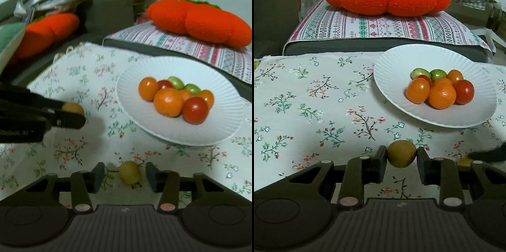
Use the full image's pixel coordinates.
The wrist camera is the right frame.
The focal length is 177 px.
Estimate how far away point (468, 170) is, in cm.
9.0
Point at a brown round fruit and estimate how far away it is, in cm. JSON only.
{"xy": [402, 153], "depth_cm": 13.9}
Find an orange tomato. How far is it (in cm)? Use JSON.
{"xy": [417, 90], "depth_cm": 24.4}
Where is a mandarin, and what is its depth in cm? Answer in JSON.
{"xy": [442, 95], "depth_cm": 24.9}
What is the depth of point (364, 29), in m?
0.38
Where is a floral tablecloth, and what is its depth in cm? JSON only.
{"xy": [295, 99], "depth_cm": 25.4}
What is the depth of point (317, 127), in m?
0.23
